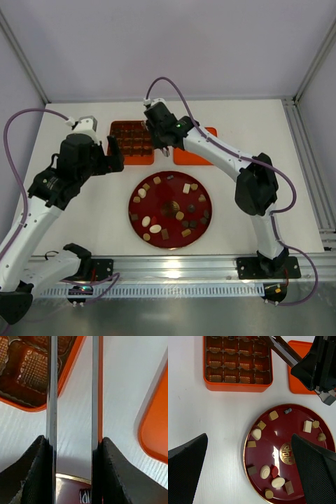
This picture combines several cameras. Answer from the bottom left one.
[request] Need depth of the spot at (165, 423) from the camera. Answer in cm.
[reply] From the lens, the spot at (165, 423) is about 28.4 centimeters away.
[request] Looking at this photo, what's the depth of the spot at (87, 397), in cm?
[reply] The spot at (87, 397) lies at roughly 28.3 centimeters from the camera.
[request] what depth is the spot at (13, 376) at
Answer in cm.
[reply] The range from the camera to the spot at (13, 376) is 26.9 centimeters.
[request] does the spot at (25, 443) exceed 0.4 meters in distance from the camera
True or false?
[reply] false
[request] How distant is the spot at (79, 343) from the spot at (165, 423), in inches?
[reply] In the real scene, the spot at (165, 423) and the spot at (79, 343) are separated by 4.6 inches, point to point.
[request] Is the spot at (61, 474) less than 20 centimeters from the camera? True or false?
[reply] false
